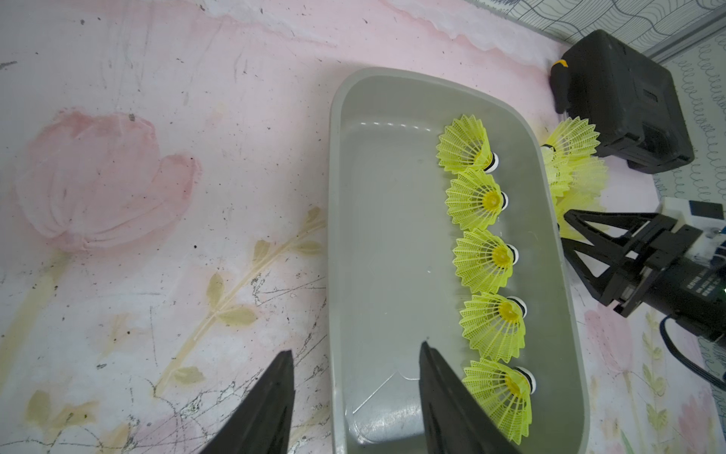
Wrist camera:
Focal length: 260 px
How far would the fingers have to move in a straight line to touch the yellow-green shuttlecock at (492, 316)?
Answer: approx. 0.250 meters
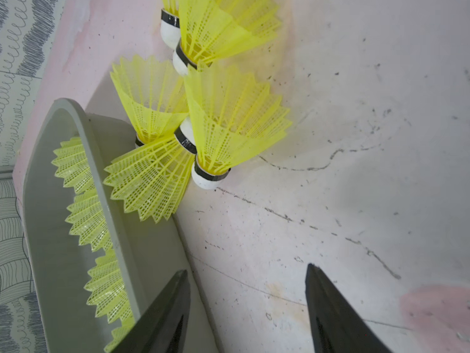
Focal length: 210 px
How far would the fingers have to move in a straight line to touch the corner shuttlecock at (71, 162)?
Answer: approx. 0.219 meters
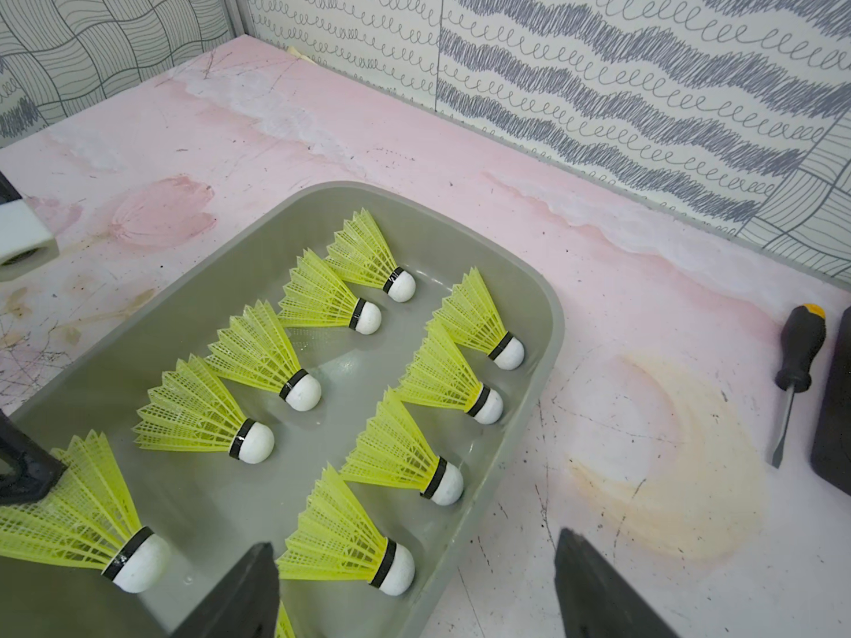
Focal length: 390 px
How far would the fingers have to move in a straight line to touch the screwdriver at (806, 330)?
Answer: approx. 0.411 meters
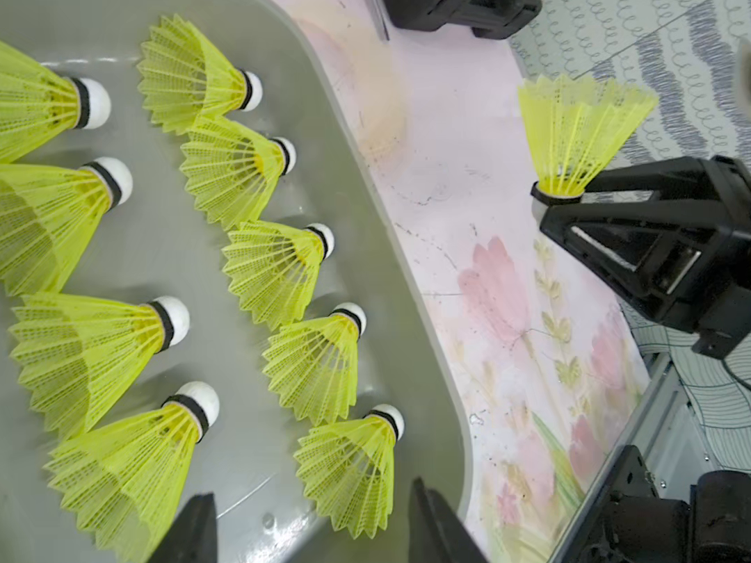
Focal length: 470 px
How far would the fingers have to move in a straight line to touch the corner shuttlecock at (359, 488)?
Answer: approx. 0.224 meters
